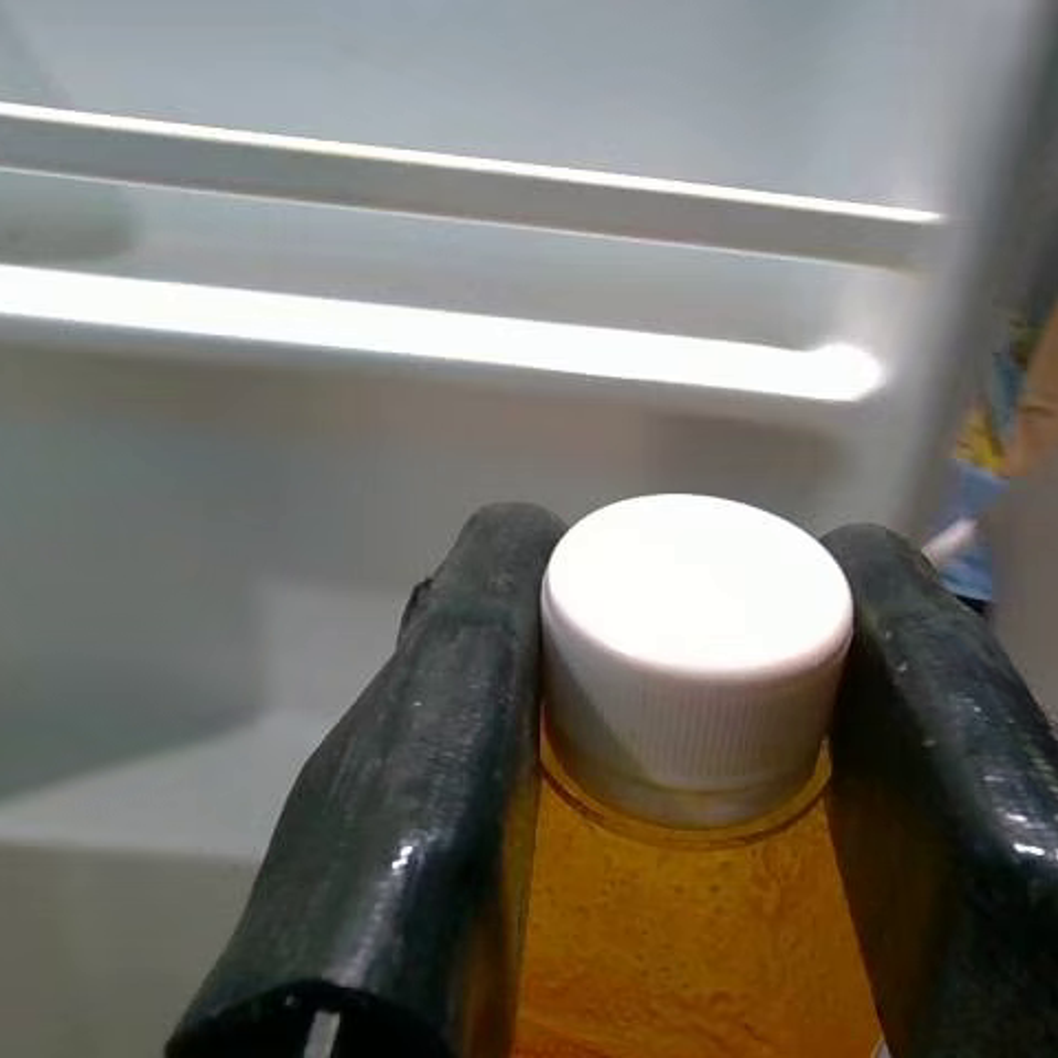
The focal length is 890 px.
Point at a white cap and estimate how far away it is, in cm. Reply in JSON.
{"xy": [699, 616], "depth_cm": 7.5}
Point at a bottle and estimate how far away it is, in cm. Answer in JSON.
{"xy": [688, 935], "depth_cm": 8.3}
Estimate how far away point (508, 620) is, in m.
0.07
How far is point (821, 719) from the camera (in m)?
0.08
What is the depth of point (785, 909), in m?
0.08
